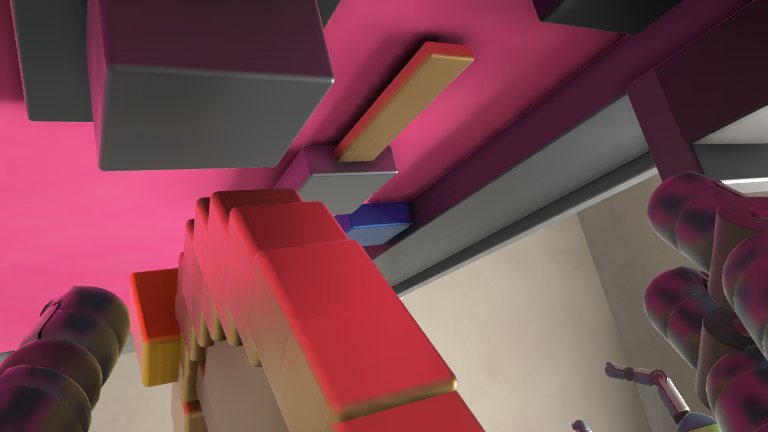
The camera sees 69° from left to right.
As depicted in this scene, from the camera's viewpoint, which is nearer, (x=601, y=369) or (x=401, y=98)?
(x=401, y=98)

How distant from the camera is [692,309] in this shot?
0.114 meters

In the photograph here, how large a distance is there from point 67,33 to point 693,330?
0.196 metres

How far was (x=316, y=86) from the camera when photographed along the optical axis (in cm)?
16.1

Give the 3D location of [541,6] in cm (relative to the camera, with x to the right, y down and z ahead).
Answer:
(6.0, -8.0, 21.5)

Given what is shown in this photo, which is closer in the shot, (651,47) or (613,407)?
(651,47)

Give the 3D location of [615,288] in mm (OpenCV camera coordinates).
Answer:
(1056, 331, 2560)

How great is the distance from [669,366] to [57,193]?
2548 mm

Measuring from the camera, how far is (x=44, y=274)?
0.442 metres

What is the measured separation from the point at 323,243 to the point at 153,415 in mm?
1680

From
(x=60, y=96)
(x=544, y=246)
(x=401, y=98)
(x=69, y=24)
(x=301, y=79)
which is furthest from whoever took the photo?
(x=544, y=246)

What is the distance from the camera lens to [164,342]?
0.177m

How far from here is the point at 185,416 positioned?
0.598ft

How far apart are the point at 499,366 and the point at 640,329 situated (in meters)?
0.755

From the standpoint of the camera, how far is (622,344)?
254.8 centimetres

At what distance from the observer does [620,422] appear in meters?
2.327

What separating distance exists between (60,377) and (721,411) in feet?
0.371

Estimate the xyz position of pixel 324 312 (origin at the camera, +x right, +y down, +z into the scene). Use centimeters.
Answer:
(-1.0, 1.6, 9.3)

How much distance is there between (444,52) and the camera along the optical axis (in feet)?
0.810

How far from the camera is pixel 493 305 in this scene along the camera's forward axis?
2.241m

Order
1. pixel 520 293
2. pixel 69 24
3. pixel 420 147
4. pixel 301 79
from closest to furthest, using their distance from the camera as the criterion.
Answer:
pixel 301 79
pixel 69 24
pixel 420 147
pixel 520 293

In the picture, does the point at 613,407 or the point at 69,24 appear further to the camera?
the point at 613,407

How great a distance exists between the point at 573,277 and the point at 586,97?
232.7cm
